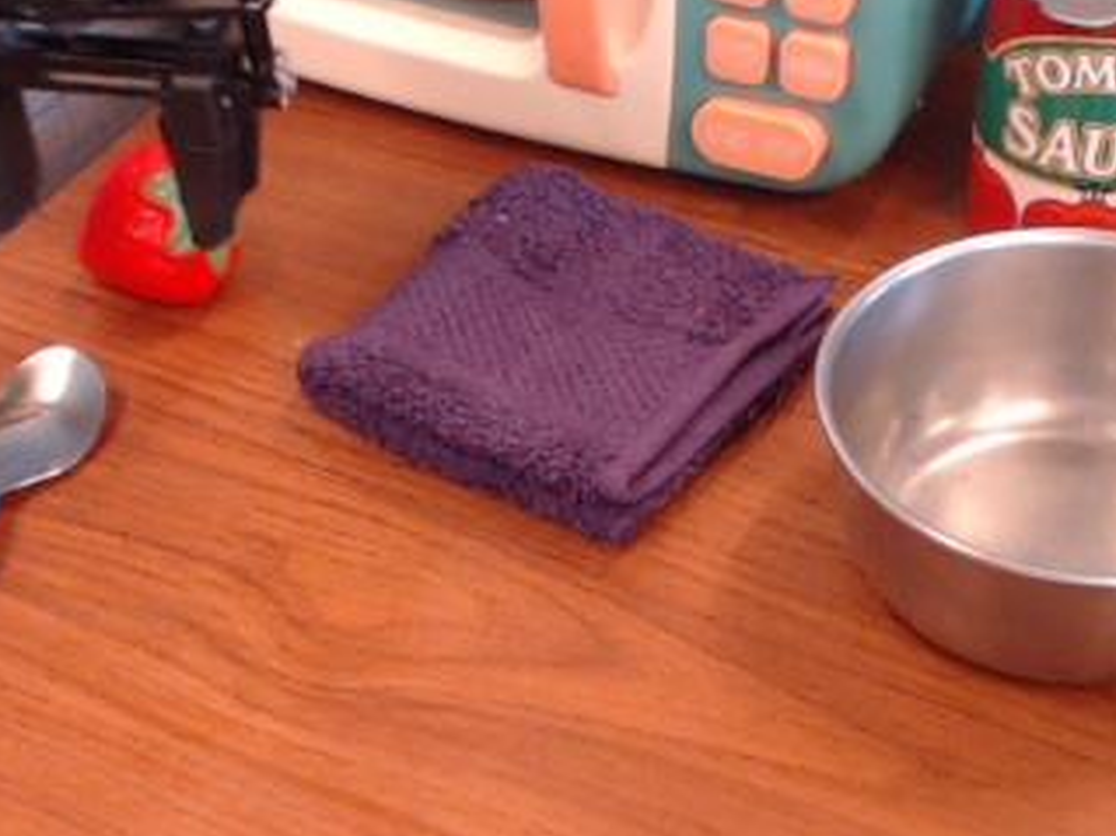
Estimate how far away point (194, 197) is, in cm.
50.2
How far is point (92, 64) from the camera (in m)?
0.488
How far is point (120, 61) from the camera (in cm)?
48.7
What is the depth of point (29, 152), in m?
0.533
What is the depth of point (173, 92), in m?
0.478
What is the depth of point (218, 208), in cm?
50.3
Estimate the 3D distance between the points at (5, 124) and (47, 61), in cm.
3.5
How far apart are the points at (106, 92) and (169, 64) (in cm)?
1.9
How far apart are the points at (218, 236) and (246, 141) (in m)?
0.025
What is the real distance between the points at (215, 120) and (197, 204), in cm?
2.8
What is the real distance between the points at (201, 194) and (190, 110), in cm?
2.5
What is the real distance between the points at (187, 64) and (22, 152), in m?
0.073
